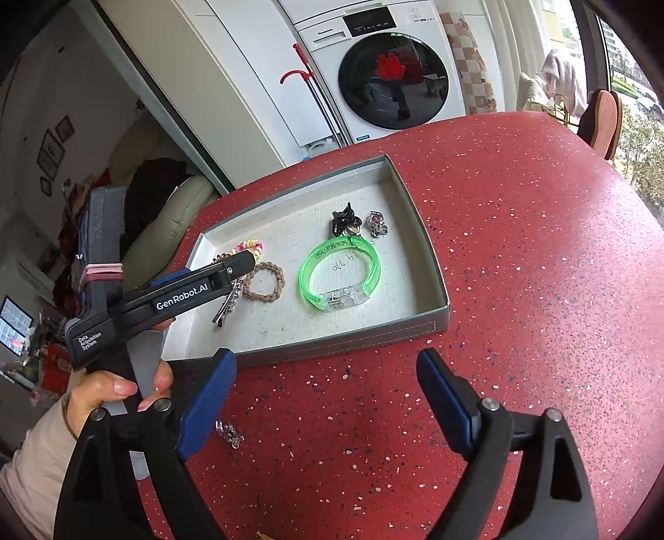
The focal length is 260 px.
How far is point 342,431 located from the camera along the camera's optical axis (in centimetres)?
15.8

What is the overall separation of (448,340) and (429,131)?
1.105 ft

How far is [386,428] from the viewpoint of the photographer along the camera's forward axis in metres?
0.147

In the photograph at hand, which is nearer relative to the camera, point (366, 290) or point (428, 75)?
point (366, 290)

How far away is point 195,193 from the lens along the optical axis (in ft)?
3.063

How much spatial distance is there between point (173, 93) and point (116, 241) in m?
0.976

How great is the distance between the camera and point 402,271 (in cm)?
20.8

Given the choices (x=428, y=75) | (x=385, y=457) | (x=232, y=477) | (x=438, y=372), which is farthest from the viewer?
(x=428, y=75)

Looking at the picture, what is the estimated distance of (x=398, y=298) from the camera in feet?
0.642

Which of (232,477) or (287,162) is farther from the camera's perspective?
(287,162)

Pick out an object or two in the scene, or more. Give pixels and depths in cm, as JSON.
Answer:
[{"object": "red table", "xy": [518, 249], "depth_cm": 17.2}]

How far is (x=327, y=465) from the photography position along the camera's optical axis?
0.481 feet

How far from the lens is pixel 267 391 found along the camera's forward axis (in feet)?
0.656

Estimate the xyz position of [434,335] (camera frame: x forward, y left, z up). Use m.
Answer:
(0.170, -0.079, -0.037)

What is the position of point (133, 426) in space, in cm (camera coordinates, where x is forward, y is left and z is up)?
(5.6, 6.3, -4.7)

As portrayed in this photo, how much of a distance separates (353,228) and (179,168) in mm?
1282

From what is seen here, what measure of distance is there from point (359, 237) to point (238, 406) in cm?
19.0

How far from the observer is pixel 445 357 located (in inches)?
6.23
